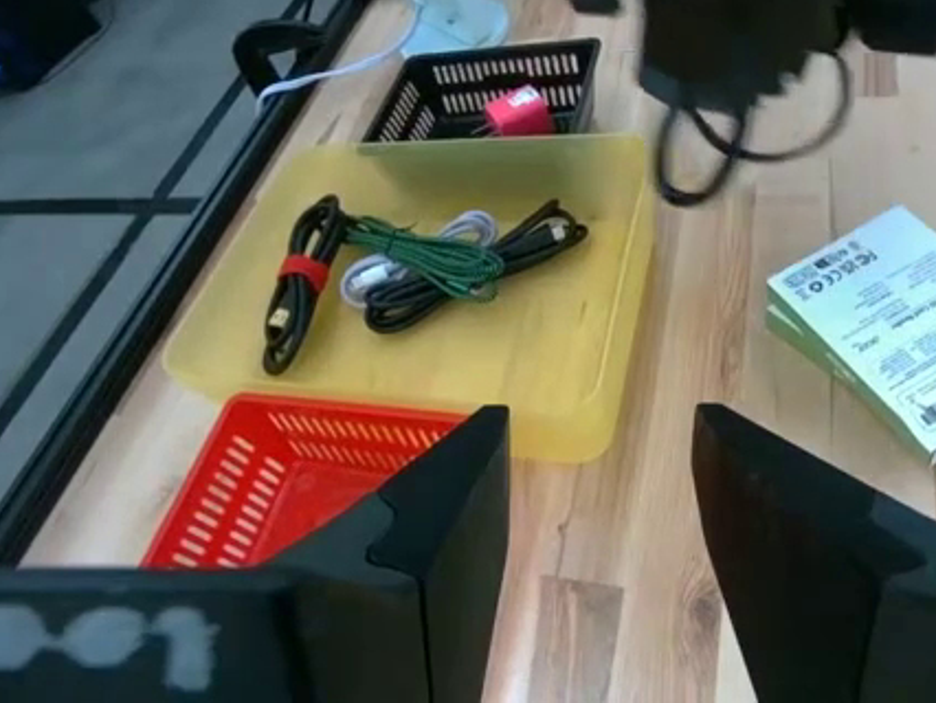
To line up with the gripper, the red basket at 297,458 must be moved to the right in this image.
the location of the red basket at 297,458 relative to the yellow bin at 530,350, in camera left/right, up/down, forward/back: 0.132 m to the left, 0.060 m down and 0.015 m back
